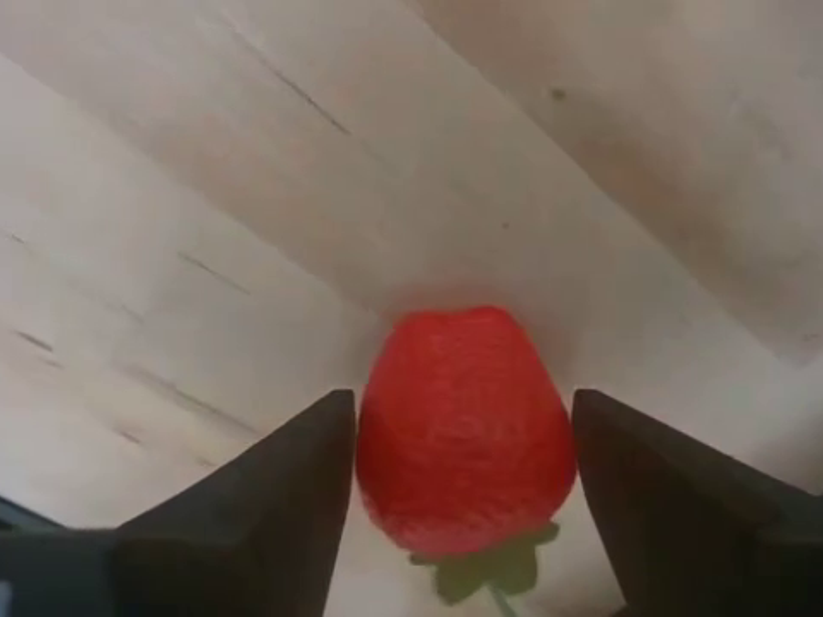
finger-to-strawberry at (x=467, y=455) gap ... 2 cm
